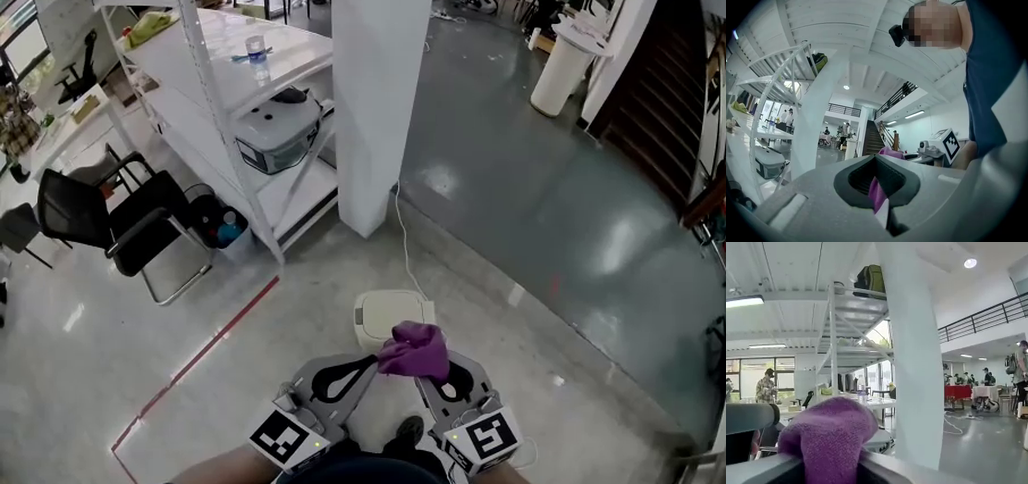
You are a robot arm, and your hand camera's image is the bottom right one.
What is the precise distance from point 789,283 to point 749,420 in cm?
256.2

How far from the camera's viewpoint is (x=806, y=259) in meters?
1.55

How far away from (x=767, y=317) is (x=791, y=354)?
2.01 meters

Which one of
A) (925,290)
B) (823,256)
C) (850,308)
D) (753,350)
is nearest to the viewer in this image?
(925,290)

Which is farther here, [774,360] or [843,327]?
[774,360]

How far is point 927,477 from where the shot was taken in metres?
0.06

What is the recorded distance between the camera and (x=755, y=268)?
1.31m

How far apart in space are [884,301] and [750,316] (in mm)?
3137

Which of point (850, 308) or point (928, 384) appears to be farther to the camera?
point (850, 308)

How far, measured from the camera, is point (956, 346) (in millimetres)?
6639

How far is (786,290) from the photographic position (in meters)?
1.97

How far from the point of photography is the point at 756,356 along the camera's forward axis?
370.6 cm

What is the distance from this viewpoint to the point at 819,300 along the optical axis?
2221mm

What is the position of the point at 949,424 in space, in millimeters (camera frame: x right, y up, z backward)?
(1628, -1260, -2884)

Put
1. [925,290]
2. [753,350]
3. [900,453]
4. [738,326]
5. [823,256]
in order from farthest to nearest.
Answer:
[753,350], [738,326], [823,256], [925,290], [900,453]

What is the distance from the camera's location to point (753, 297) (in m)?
1.43

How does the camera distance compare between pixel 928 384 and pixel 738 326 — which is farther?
pixel 738 326

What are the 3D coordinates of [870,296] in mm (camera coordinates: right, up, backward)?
(-34, 559, -1152)

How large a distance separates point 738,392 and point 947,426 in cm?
627.2

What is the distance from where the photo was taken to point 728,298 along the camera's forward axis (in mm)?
1231

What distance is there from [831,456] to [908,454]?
3.170 feet

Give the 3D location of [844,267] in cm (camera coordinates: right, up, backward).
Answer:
(-39.5, 143.7, -188.8)

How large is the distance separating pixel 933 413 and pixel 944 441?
1666 mm
